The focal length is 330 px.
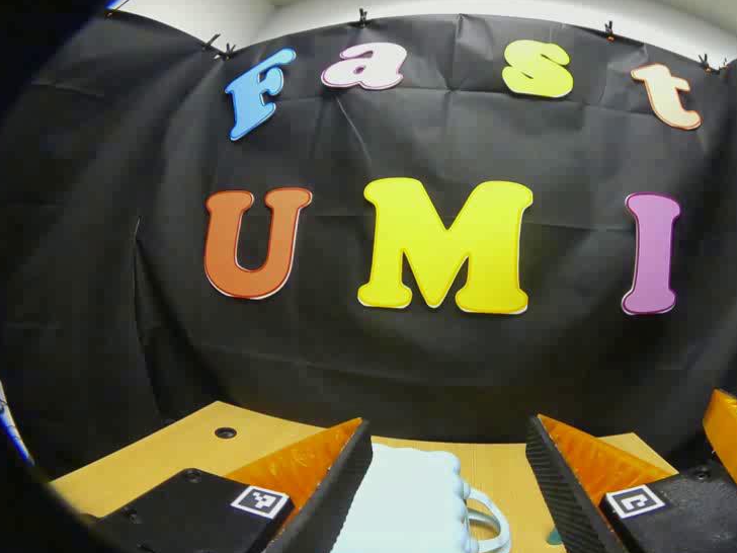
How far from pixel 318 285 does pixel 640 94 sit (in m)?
0.885

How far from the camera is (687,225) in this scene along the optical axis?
16.32 inches

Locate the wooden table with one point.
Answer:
[166,458]

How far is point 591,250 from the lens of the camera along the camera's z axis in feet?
1.593

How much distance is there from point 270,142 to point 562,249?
2.235ft

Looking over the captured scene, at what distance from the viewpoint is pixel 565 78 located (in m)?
0.477

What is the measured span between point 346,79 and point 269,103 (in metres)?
0.205

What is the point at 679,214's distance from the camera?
0.419 metres

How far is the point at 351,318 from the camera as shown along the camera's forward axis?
2.017 feet

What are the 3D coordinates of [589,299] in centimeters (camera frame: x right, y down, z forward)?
(40.5, 4.8, 49.0)

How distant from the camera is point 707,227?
15.45 inches

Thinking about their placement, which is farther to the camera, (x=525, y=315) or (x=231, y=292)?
(x=231, y=292)

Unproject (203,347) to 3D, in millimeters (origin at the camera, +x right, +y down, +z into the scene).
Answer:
(-430, 192, 721)

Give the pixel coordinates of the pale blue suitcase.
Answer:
[411, 524]

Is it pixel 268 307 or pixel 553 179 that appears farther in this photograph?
pixel 268 307

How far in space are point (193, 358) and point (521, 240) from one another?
0.826 m

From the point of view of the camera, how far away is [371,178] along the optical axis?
59.8 centimetres

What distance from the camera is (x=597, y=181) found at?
0.480 meters
